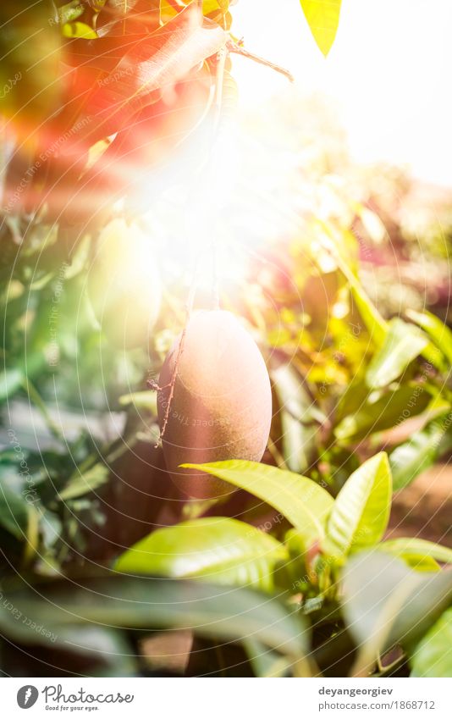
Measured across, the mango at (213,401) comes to 0.072 m.
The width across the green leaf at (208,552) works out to 0.042 m.
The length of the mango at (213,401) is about 0.119 m.
